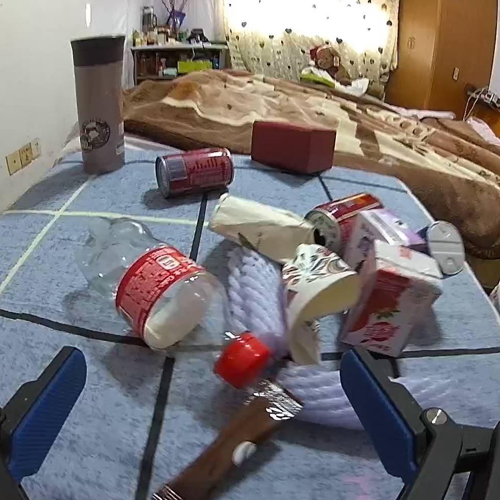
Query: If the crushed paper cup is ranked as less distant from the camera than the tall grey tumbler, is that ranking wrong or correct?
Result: correct
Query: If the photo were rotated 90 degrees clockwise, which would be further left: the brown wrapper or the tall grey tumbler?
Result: the brown wrapper
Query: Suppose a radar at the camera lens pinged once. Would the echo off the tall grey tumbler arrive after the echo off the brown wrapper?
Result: yes
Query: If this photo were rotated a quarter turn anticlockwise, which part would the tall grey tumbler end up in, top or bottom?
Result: bottom
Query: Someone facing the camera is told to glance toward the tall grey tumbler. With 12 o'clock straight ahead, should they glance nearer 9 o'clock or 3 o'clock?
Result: 3 o'clock
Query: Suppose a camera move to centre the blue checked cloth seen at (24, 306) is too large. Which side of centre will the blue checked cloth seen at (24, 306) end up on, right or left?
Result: right
